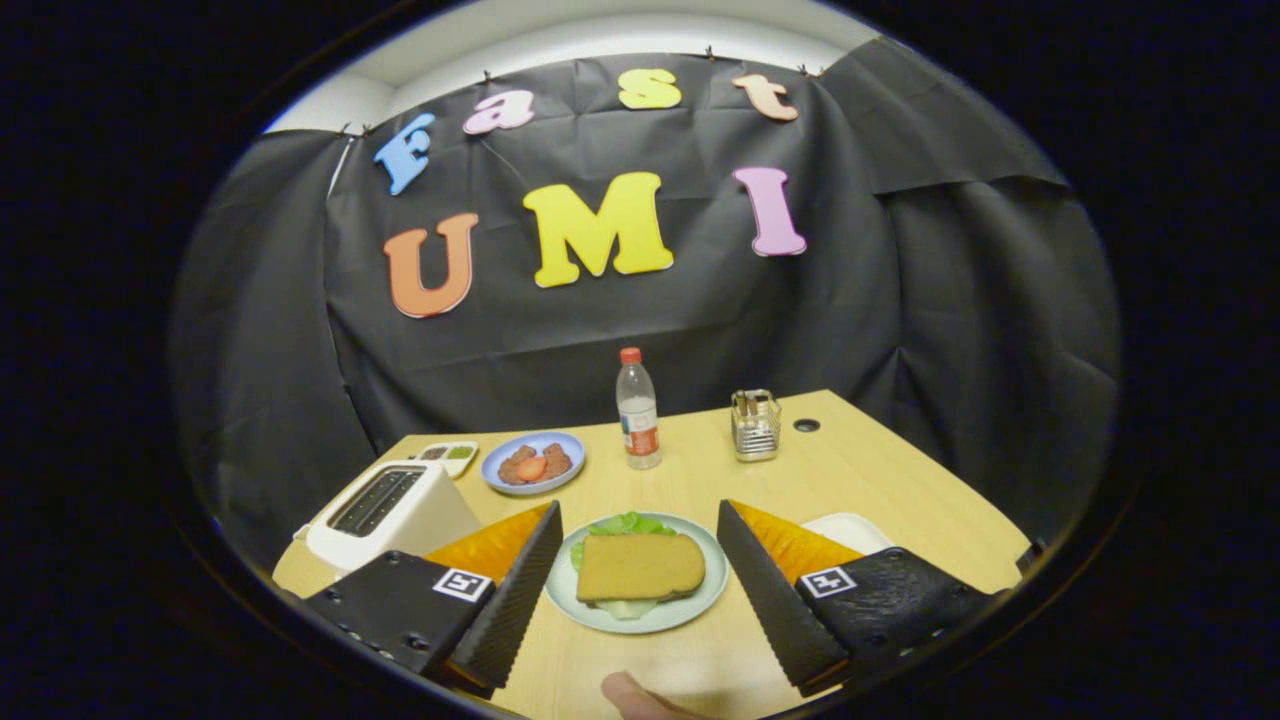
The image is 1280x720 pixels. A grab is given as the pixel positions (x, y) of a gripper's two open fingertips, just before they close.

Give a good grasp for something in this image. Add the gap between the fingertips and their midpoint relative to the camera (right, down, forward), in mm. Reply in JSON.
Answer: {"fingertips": [[728, 408], [781, 401]], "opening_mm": 89, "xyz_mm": [166, 69, 479]}

